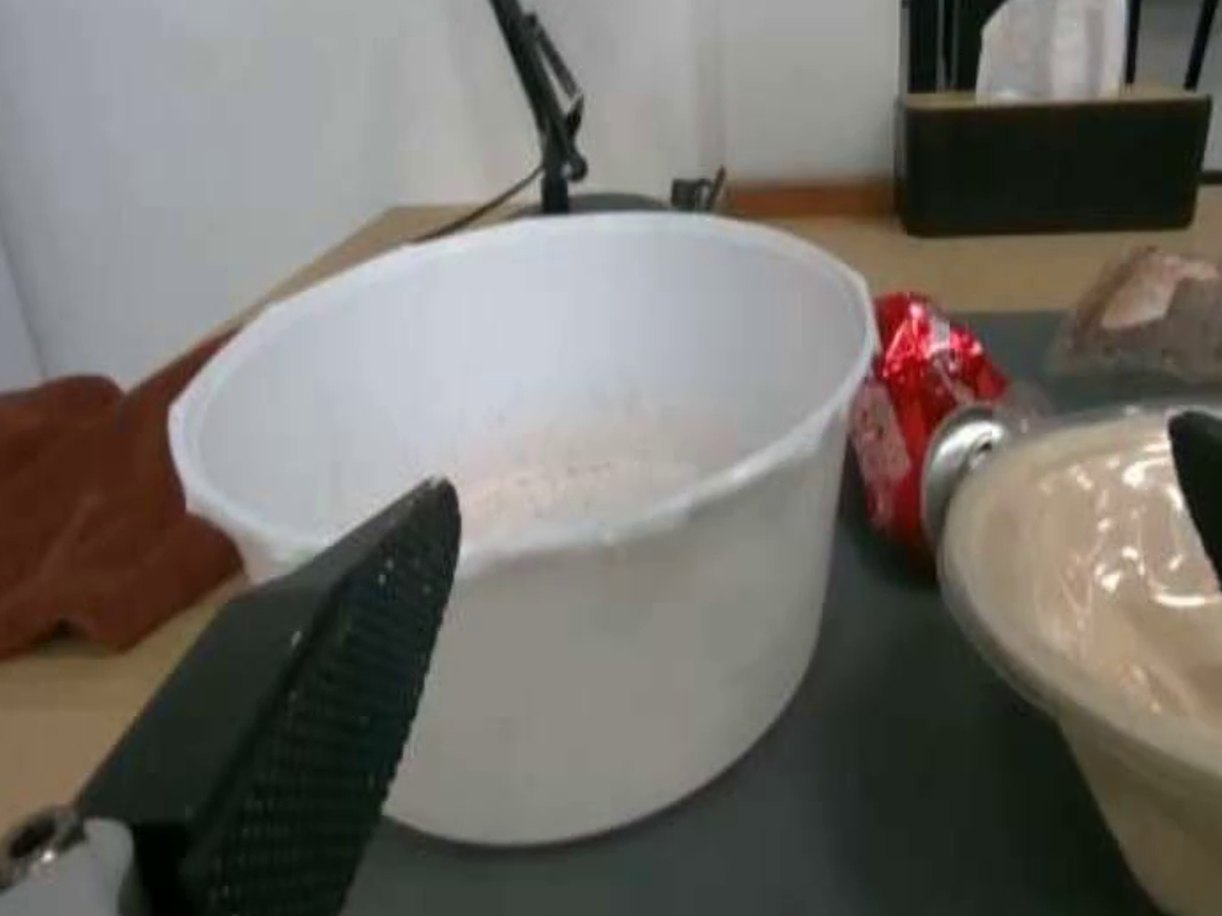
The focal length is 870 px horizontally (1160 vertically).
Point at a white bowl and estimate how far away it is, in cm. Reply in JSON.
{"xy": [533, 496], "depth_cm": 38.0}
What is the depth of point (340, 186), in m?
0.839
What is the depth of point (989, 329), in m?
0.527
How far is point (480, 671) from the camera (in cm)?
21.2
